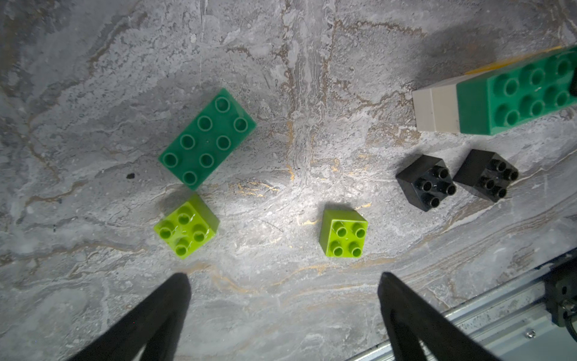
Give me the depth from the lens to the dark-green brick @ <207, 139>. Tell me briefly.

Approximately 14 cm.

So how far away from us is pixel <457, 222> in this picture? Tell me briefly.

Roughly 20 cm from the viewpoint.

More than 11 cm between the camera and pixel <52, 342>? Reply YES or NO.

YES

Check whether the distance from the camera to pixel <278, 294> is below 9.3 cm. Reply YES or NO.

NO

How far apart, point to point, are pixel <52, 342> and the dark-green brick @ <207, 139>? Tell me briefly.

Somewhere around 22 cm.

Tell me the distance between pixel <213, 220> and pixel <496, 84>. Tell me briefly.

approx 20 cm

